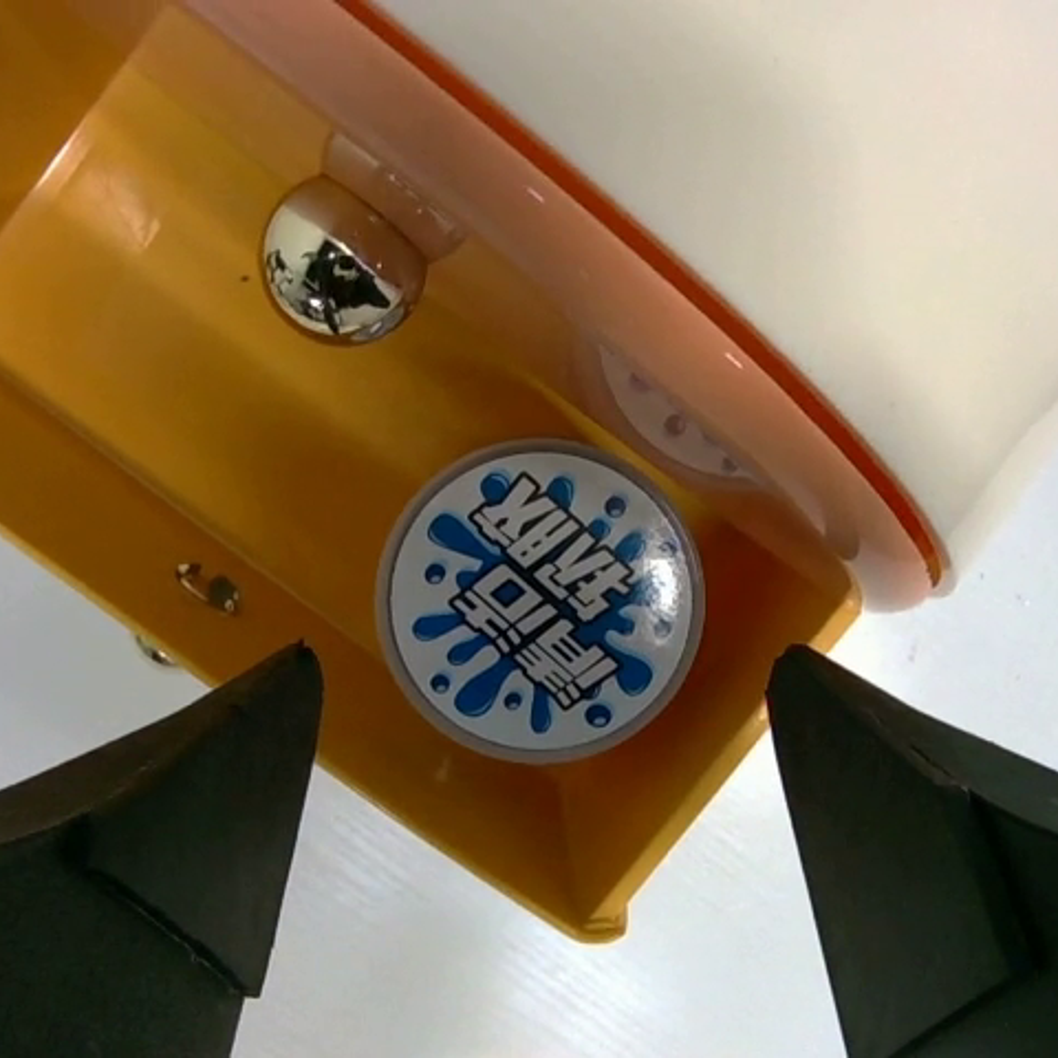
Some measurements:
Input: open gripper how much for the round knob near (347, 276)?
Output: about 2.1cm
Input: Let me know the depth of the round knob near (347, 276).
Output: about 11.5cm
